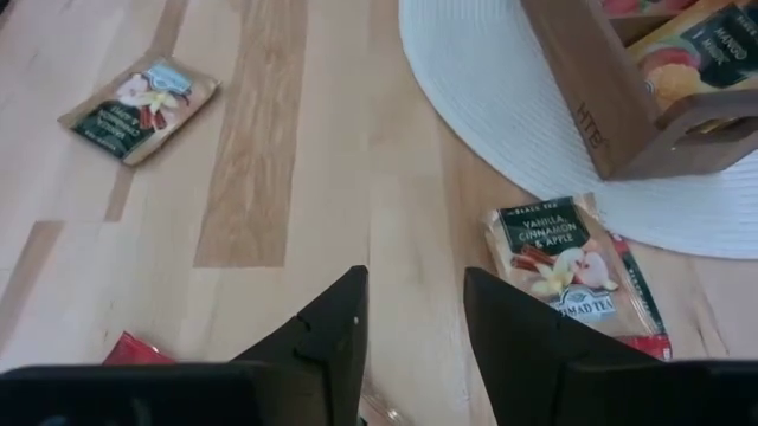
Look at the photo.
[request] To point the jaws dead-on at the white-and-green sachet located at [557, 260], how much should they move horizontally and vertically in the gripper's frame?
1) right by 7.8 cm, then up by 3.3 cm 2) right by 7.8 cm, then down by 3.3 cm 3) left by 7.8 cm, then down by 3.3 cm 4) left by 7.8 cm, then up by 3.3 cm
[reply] 2
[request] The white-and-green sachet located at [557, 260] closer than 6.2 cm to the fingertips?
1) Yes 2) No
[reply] 2
